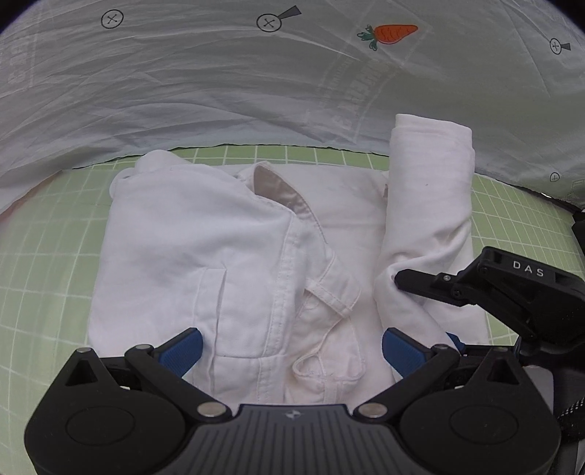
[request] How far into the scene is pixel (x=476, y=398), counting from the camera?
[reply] 5.4 centimeters.
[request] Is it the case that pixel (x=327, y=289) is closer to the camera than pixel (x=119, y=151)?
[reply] Yes
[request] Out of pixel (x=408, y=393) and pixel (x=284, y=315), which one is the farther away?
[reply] It's pixel (x=284, y=315).
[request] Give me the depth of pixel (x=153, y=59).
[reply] It's 22.5 centimeters away.
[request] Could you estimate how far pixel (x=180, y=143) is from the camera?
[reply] Looks like 31.3 centimeters.
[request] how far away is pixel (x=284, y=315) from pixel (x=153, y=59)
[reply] It's about 32.3 centimeters.
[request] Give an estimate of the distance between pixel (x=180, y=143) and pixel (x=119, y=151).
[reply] Around 9.1 centimeters, point to point.
